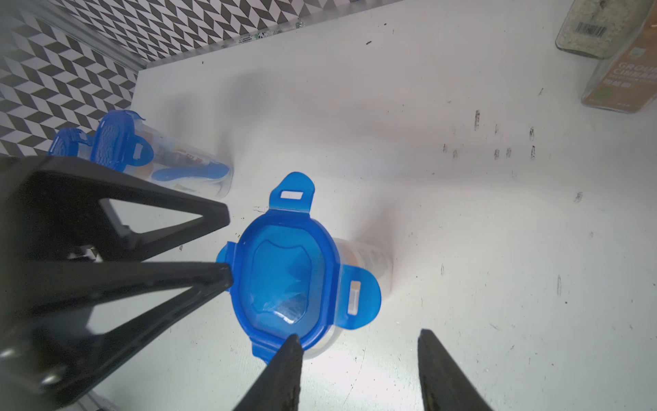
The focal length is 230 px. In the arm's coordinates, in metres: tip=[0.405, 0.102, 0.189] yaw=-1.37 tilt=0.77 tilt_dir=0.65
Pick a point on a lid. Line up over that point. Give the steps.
Lid: pixel (288, 287)
Where the gripper would land: (409, 299)
Gap right in the picture ~ -0.051 m
Gap up in the picture ~ 0.017 m
Picture right, in the arm's axes = (cos(yaw), sin(yaw)) = (cos(-1.37), sin(-1.37)) = (0.199, -0.980)
Picture up, in the arm's axes = (-sin(yaw), cos(yaw)) = (0.980, 0.199)
Move = gap right * picture right + gap up * picture up = -0.051 * (0.199, -0.980) + 0.017 * (0.980, 0.199) = (0.007, 0.053) m
Goal = tip + move = (0.405, 0.102) + (0.007, 0.053) = (0.412, 0.155) m
Length of the move = sqrt(0.007**2 + 0.053**2) = 0.053 m
Lined up already (within 0.02 m)? 0.053 >= 0.02, so no
